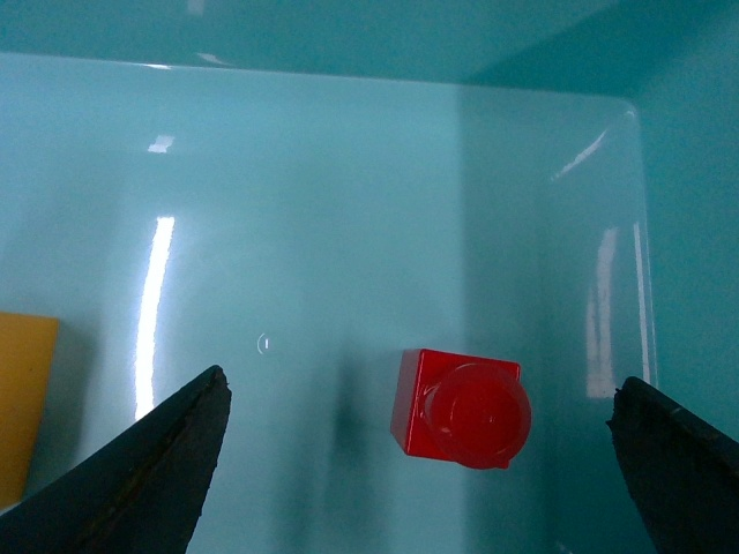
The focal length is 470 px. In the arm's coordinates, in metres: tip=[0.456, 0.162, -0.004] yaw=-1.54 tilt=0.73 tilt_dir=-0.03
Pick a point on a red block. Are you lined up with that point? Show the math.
Red block: pixel (462, 407)
Where the gripper would land, going straight down: (398, 390)
Error right in the picture: about 0.014 m
Error up in the picture: about -0.004 m
Picture right, in the arm's axes = (cos(yaw), sin(yaw)) = (cos(-1.54), sin(-1.54)) = (0.031, -1.000)
Picture up, in the arm's axes = (-sin(yaw), cos(yaw)) = (1.000, 0.031)
Move = error right * picture right + error up * picture up = 0.014 * (0.031, -1.000) + (-0.004) * (1.000, 0.031) = (-0.004, -0.014) m
New position = tip + move = (0.456, 0.162) + (-0.004, -0.014) = (0.452, 0.148) m
Distance to move = sqrt((-0.004)^2 + (-0.014)^2) = 0.015 m
Lined up (within 0.02 m)? 0.015 < 0.02, so yes
